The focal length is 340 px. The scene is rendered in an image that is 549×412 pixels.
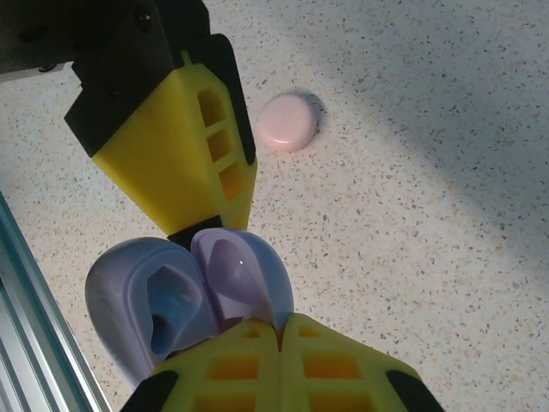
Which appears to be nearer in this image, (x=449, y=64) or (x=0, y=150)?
(x=449, y=64)

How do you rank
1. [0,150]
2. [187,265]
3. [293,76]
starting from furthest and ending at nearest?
1. [0,150]
2. [293,76]
3. [187,265]

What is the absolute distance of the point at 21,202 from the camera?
0.370m

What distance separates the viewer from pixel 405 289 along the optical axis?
0.796 feet

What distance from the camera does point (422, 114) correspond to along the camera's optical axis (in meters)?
0.260

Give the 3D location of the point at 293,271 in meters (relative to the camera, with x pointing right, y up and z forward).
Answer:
(0.015, -0.052, 0.269)

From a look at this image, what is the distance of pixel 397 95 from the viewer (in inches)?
10.55

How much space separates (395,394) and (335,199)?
0.219 metres

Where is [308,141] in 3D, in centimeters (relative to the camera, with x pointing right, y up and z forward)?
(2.8, 5.3, 27.5)

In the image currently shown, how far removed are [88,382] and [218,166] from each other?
311mm

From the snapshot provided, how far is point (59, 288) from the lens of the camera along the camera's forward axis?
13.15 inches

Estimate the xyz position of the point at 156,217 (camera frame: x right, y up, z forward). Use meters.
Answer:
(-0.040, -0.004, 0.113)

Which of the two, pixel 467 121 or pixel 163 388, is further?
pixel 467 121

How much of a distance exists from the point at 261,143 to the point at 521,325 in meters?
0.234

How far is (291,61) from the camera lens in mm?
302

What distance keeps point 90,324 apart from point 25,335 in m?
0.082

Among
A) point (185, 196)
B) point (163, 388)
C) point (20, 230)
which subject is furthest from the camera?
point (20, 230)

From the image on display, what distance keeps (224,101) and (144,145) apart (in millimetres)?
28

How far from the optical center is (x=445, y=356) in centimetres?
22.8

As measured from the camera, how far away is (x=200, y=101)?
0.098 metres

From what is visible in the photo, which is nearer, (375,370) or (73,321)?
(375,370)

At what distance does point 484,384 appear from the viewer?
0.218 meters

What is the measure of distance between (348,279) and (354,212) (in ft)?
0.170
